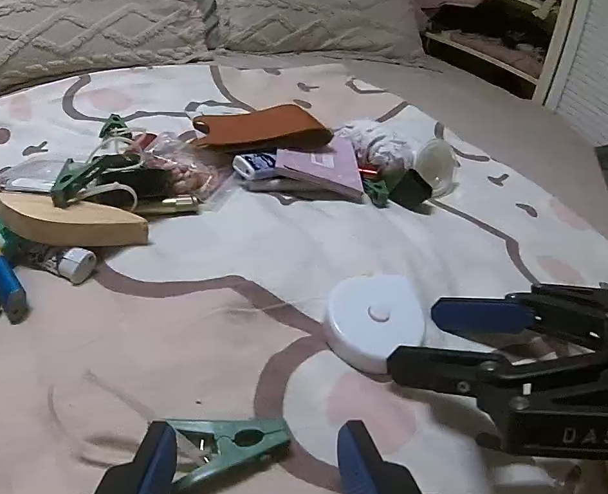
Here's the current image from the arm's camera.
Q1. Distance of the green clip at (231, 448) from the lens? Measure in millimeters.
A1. 122

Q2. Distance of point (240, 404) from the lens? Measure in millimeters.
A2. 145

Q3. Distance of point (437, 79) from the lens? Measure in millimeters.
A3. 961

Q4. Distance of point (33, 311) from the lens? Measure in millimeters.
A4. 166

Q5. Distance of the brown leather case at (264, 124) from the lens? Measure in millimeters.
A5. 301

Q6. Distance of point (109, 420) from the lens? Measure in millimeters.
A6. 128

